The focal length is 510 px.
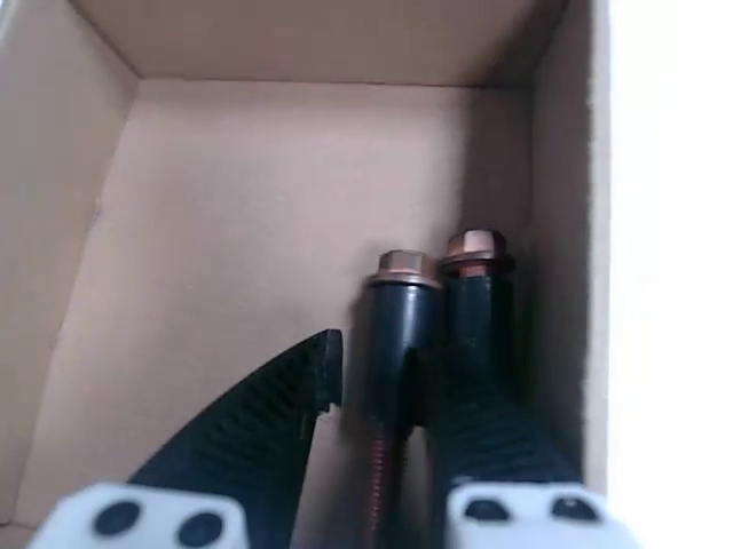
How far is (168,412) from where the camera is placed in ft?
0.474

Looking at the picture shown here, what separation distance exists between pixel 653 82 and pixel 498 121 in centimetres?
4.8

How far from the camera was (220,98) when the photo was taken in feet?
0.571

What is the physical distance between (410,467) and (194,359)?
6.8cm

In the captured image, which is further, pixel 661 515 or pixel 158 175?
pixel 158 175

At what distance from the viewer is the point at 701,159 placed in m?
0.148

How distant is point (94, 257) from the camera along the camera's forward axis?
16.2 centimetres

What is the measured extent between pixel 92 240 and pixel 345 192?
8.2 cm

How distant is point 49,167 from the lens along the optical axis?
0.158 meters

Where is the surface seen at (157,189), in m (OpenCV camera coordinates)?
(-0.071, -0.028, 0.167)

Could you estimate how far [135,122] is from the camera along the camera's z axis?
0.576 ft

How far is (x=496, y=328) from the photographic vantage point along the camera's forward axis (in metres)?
0.131

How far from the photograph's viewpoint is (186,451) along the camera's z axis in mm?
89

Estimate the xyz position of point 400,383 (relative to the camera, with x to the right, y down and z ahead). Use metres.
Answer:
(0.006, 0.027, 0.126)

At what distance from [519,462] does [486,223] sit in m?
0.079

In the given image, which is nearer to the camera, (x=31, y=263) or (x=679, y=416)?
(x=679, y=416)

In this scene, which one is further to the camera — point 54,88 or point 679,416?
point 54,88

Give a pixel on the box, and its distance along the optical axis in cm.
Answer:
(285,173), 16.3 cm
